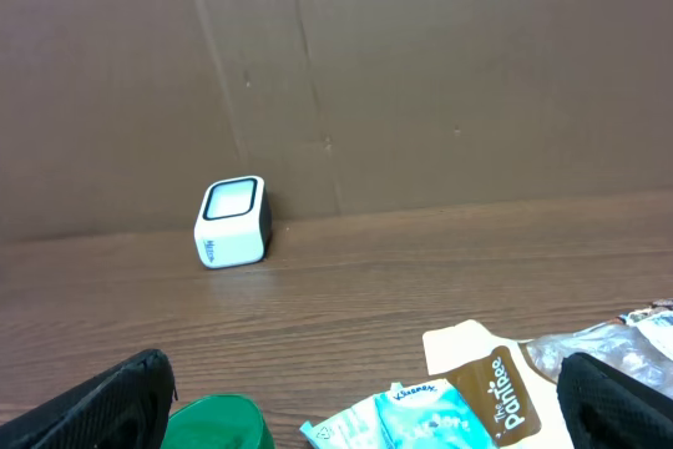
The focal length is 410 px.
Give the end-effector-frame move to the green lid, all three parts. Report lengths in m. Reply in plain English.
Travel 0.080 m left, 0.115 m down and 0.078 m forward.
